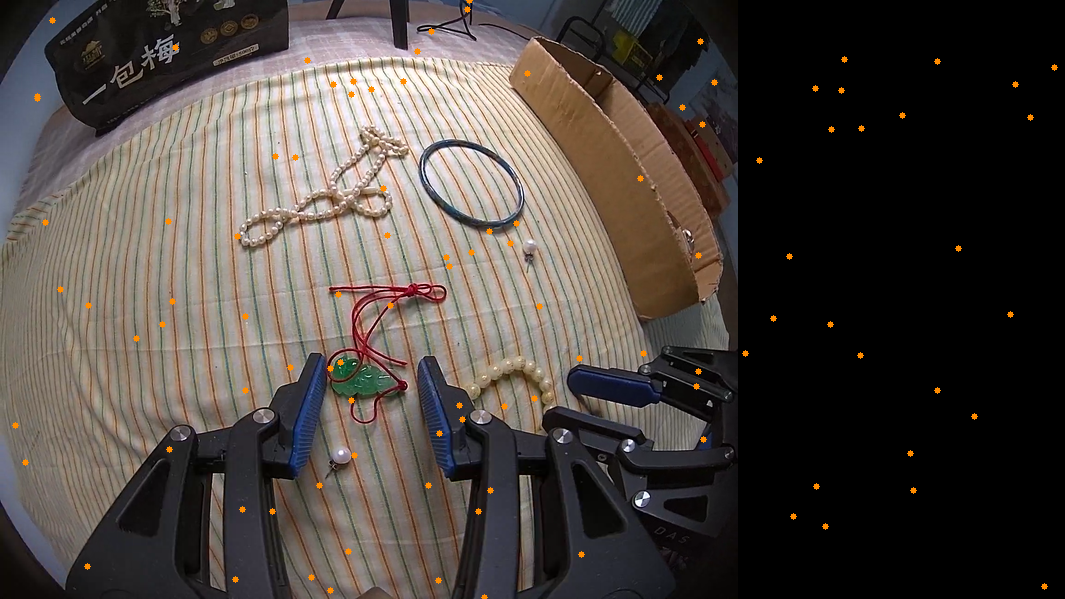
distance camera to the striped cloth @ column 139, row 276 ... 4.8 inches.
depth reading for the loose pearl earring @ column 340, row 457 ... 4.3 inches.
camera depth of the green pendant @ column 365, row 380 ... 4.8 inches.
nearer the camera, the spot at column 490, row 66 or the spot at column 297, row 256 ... The spot at column 297, row 256.
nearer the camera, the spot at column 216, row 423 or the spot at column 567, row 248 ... The spot at column 216, row 423.
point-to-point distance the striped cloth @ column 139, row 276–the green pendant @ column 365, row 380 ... 5.4 inches.
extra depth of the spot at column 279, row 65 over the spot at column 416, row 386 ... 2.6 inches.
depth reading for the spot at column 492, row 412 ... 4.8 inches.
